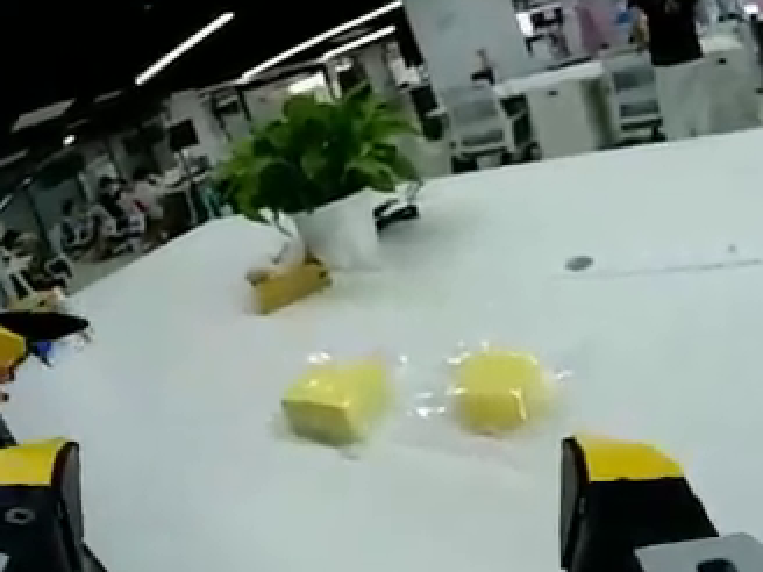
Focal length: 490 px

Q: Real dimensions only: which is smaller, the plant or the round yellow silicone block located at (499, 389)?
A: round yellow silicone block
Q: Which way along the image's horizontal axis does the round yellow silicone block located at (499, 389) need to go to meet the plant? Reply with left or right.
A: left
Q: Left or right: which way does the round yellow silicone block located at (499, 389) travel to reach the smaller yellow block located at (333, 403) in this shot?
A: left
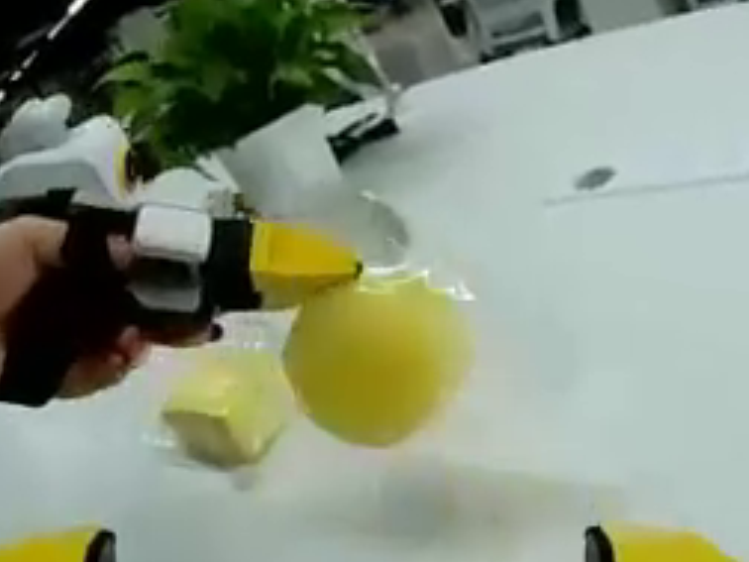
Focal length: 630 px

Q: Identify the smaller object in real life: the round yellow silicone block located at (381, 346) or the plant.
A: round yellow silicone block
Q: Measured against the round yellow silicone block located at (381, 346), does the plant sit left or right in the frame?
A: left
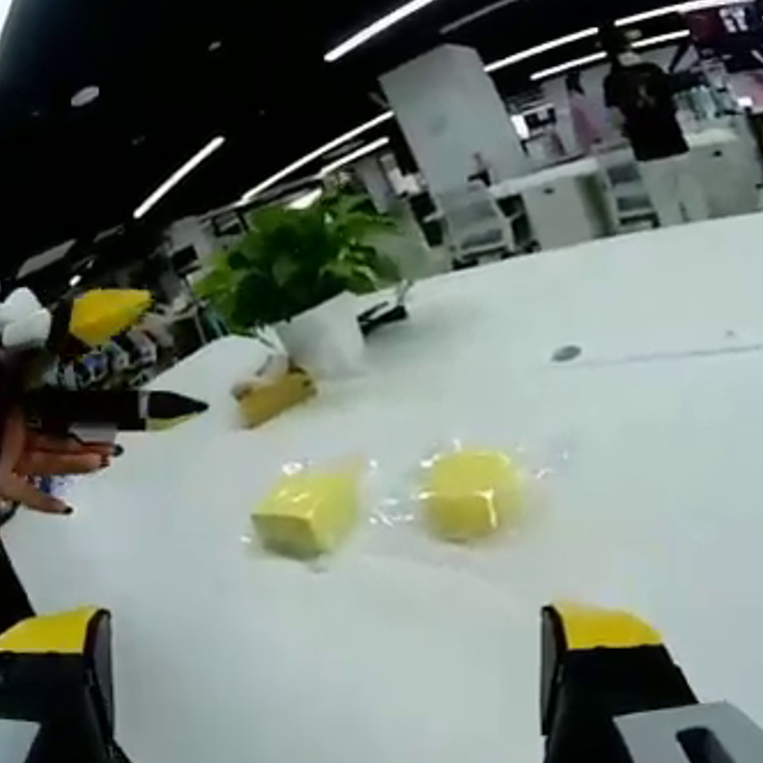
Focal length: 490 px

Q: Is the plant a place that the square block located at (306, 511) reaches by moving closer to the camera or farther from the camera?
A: farther
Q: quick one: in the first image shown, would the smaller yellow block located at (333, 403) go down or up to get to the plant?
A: up
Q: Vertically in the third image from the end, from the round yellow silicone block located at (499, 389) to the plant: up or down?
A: up
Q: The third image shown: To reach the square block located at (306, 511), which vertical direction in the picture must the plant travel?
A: down
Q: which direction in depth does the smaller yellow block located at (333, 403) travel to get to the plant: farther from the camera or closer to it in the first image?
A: farther
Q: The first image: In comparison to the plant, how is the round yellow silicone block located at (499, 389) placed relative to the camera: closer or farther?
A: closer
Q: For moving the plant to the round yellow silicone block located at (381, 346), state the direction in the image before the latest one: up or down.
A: down
